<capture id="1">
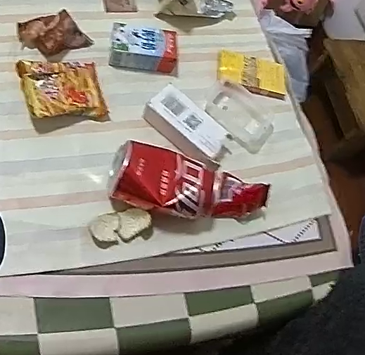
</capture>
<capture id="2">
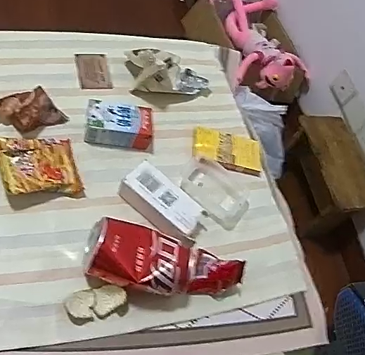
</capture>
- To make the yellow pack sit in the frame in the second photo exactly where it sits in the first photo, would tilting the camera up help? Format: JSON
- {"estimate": "no"}
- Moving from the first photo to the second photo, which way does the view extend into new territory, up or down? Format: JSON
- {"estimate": "up"}
